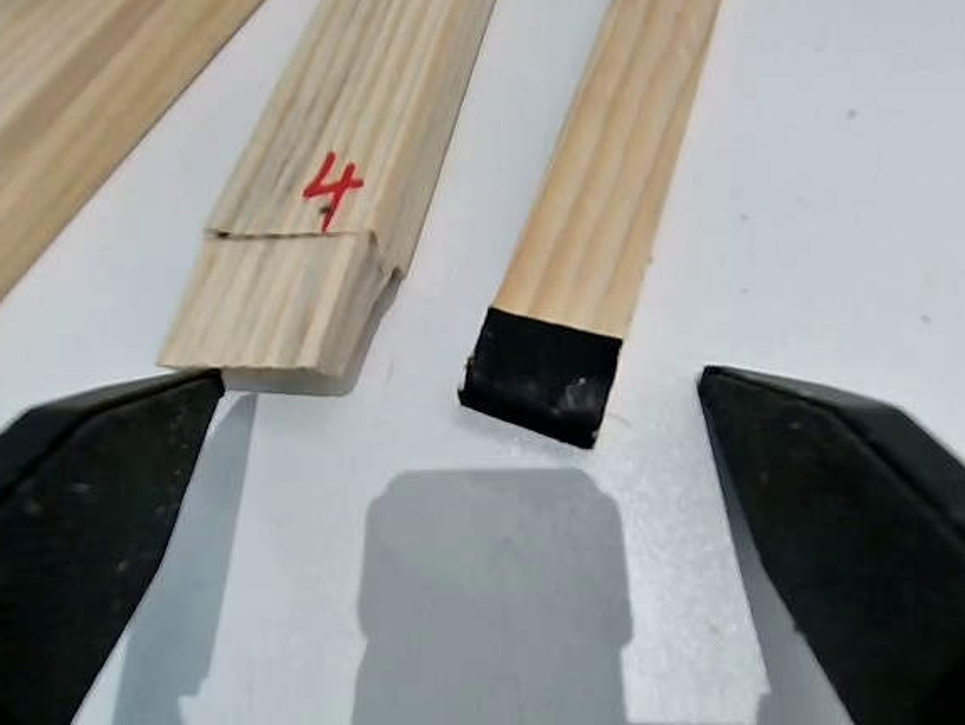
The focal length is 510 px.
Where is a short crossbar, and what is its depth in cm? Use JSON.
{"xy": [611, 204], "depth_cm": 10.6}
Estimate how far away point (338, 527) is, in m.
0.101
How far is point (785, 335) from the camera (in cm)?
10.4
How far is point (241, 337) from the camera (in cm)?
10.3
